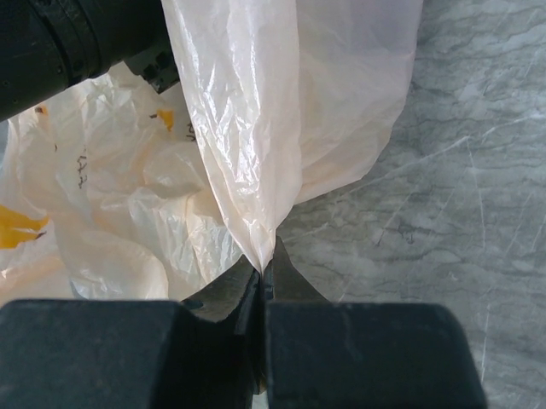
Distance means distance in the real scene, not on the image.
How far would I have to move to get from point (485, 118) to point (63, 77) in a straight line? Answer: About 23 centimetres.
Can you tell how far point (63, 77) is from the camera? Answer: Estimated at 15 centimetres.
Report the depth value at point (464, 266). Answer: Roughly 20 centimetres.
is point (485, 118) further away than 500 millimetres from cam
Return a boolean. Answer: False
